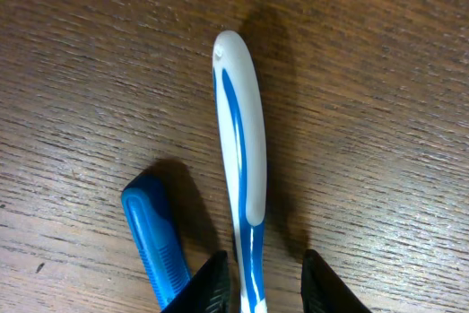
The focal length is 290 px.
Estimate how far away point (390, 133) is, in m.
0.078
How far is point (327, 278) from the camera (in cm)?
7.3
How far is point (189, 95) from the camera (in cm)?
7.7
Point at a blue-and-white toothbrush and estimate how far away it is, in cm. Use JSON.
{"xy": [238, 101], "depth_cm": 6.8}
